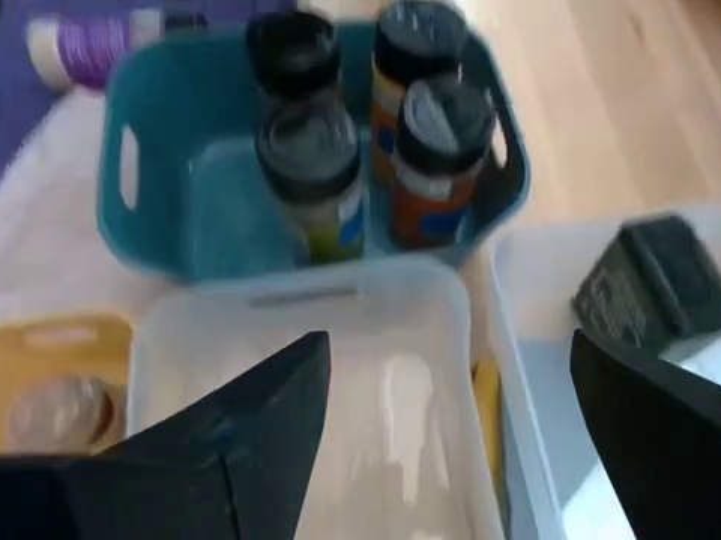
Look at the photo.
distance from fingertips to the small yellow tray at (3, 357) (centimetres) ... 24.0
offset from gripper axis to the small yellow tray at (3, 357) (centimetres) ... 20.4 to the left, 6.5 down
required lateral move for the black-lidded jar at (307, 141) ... left
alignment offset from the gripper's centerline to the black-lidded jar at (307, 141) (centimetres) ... 5.2 to the left, 3.5 up
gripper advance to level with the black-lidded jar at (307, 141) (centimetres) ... 11.7
